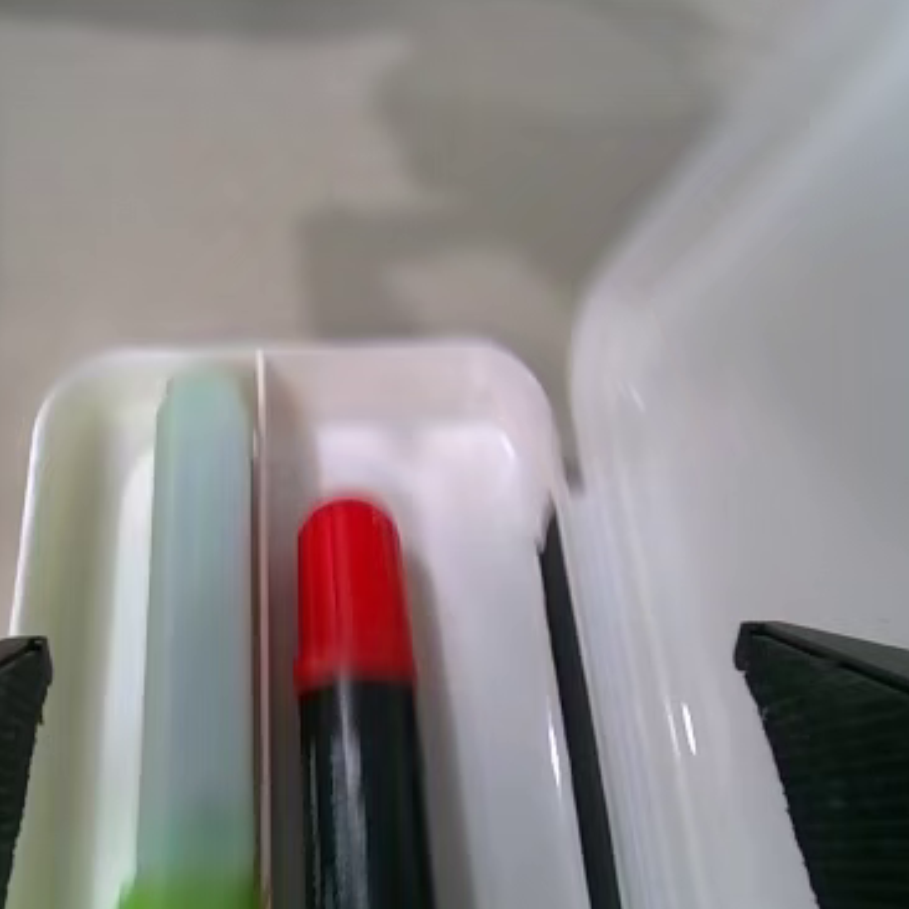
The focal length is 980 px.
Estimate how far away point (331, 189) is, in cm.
23.9
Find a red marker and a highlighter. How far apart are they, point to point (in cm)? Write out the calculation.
Red marker: at (353, 800), depth ≈ 15.0 cm
Highlighter: at (197, 850), depth ≈ 14.8 cm
Offset across the image ≈ 2.5 cm
Depth offset = 15.0 - 14.8 = 0.2 cm
Straight-line distance = sqrt(offset across the image^2 + depth offset^2) = sqrt(2.5^2 + 0.2^2) = 2.5 cm
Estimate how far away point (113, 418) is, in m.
0.20
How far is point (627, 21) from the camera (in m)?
0.26
